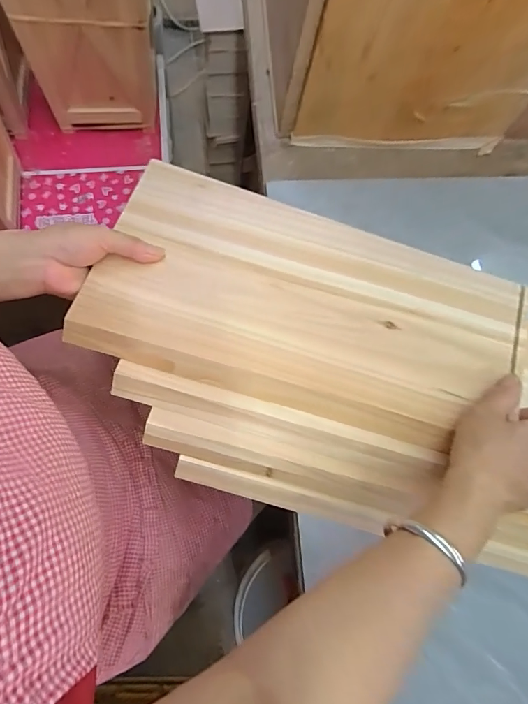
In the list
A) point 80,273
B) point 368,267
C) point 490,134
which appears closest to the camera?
point 80,273

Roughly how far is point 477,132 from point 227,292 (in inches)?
17.24

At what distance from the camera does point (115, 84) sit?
77.6 cm

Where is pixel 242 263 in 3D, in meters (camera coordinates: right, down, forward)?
(-0.031, -0.089, 0.428)

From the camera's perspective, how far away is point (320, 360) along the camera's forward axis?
396mm

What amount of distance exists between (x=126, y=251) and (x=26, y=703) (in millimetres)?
357

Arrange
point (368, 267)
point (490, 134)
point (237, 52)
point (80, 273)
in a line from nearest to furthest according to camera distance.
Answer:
point (80, 273) → point (368, 267) → point (490, 134) → point (237, 52)

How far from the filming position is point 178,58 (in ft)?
4.951

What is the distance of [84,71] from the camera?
2.425 ft

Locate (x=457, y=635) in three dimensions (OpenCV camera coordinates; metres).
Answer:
(0.175, 0.272, 0.388)

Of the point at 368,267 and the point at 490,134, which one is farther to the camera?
the point at 490,134

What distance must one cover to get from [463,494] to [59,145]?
954 mm

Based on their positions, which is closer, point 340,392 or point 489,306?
point 340,392

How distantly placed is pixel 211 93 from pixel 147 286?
2.588 ft

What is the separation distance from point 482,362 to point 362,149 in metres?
0.352

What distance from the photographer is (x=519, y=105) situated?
57.7 cm

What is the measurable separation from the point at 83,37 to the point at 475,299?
75.6 centimetres

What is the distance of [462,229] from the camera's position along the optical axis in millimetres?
585

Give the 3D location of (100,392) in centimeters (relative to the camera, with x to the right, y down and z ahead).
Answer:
(-23.2, 5.9, 51.0)

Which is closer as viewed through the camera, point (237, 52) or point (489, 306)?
point (489, 306)

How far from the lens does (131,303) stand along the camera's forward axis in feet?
1.268

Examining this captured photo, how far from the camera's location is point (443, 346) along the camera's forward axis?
0.421m

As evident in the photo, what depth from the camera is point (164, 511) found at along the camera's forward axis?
0.468 m
